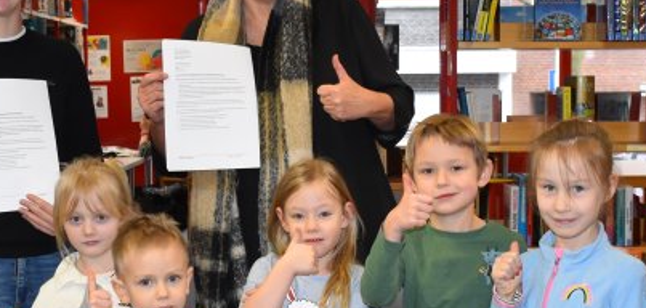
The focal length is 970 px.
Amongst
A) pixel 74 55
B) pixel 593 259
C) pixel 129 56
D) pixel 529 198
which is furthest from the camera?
pixel 129 56

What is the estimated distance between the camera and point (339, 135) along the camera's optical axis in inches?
88.6

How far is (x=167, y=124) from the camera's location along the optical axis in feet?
7.14

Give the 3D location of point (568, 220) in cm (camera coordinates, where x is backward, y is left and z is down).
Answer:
(-200, -51, 14)

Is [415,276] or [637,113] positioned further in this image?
[637,113]

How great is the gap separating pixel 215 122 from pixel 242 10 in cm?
31

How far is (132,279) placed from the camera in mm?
1968

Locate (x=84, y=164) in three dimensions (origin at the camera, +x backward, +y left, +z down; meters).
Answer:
(-2.26, 0.56, 0.02)

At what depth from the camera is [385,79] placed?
2.28 meters

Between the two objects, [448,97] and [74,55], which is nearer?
[74,55]

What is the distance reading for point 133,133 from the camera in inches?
436

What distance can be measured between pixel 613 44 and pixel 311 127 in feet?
9.37

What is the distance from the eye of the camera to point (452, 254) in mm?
2050

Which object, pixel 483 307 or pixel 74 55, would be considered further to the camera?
pixel 74 55

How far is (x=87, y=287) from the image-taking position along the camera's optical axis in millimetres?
2093

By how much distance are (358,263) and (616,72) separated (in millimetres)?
11371

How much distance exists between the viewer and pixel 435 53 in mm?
12449

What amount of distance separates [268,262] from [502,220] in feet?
10.6

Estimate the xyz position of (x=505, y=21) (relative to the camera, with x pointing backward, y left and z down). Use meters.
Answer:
(-4.76, -0.90, -0.65)

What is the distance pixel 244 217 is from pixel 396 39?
7173 millimetres

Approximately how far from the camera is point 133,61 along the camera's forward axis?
36.8 ft

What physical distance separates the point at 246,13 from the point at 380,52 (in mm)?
337

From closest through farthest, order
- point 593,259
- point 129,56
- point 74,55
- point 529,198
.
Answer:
point 593,259 → point 74,55 → point 529,198 → point 129,56
